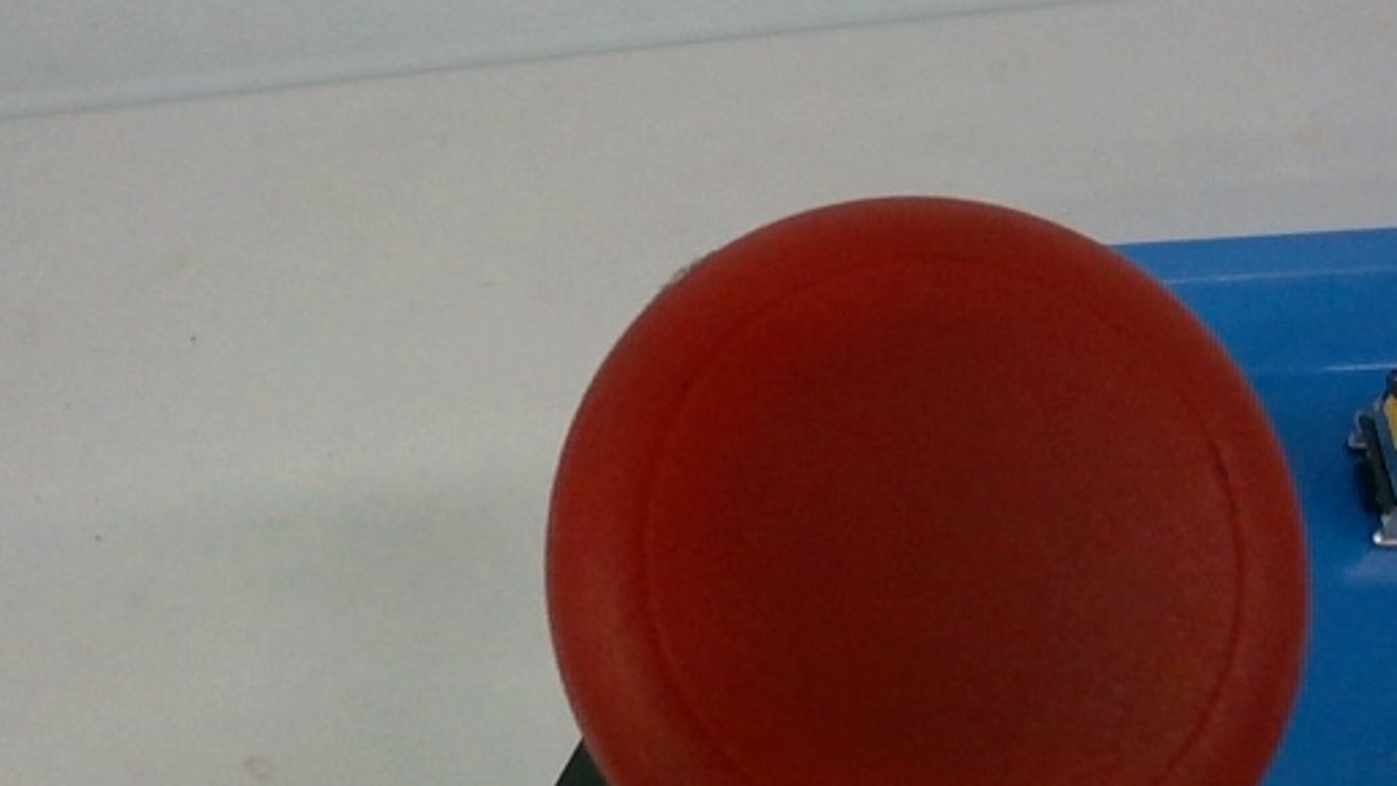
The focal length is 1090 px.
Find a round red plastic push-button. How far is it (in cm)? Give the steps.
Position in the image: (930, 591)
Endpoints: (547, 579), (1303, 579)
Apparent size = 1303 - 547 = 756 px
True size ~ 4.3 cm
Distance from the camera = focal length * true size / apparent size = 1090 * 4.3 / 756 = 6.2 cm
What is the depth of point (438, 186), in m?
0.368
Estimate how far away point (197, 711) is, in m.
0.281
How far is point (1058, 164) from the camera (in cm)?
34.0
